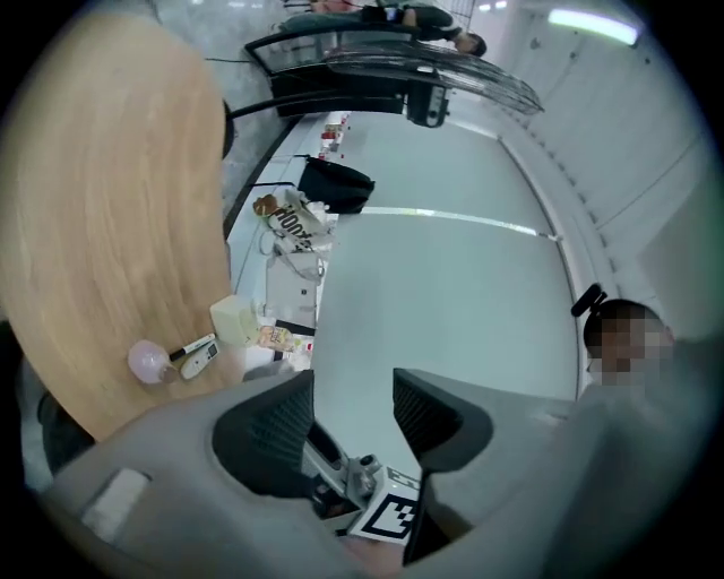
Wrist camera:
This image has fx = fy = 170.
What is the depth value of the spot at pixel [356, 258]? Measured from the camera, the spot at pixel [356, 258] is 1.048 m away.
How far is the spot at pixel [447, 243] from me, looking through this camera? The spot at pixel [447, 243] lies at roughly 1.048 m from the camera.
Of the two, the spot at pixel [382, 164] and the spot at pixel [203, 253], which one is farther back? Depth comparison of the spot at pixel [382, 164] and the spot at pixel [203, 253]: the farther is the spot at pixel [382, 164].
